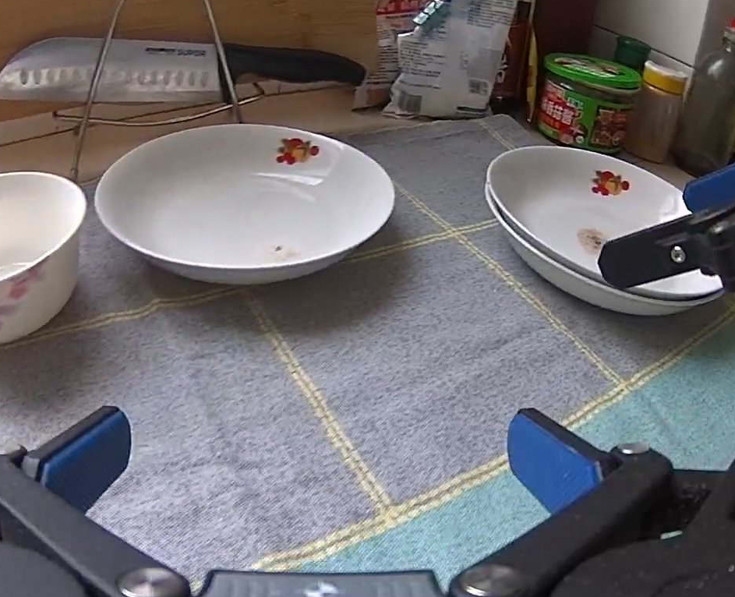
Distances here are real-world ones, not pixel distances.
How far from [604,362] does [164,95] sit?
34.8 cm

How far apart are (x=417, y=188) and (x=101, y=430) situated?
1.106ft

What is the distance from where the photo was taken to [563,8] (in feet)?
1.779

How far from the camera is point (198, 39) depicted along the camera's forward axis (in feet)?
1.289

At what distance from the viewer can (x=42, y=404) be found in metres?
0.227

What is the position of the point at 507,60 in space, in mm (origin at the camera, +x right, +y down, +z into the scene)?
(144, -235, 536)

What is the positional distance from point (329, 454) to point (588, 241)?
25.0 cm

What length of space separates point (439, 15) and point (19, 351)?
1.441ft

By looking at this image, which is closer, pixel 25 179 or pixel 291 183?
pixel 25 179

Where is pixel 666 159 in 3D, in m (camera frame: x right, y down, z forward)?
(0.322, -0.144, 0.550)

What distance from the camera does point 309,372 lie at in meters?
0.266

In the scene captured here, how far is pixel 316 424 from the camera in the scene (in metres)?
0.243

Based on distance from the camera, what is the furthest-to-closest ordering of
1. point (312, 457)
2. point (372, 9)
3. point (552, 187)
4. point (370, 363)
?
point (372, 9) > point (552, 187) > point (370, 363) > point (312, 457)

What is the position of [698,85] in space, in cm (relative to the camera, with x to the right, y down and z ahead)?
(34.0, -20.9, 49.1)

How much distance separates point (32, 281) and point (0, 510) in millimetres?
181

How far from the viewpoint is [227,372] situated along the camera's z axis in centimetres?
26.0

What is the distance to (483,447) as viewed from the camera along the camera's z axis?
24.2cm

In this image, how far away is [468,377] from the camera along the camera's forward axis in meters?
0.274

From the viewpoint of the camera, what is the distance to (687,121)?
0.515 metres

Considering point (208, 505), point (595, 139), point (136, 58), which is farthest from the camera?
point (595, 139)

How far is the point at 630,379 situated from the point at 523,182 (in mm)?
172

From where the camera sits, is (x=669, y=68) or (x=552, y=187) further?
(x=669, y=68)

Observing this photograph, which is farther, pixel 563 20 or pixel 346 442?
pixel 563 20
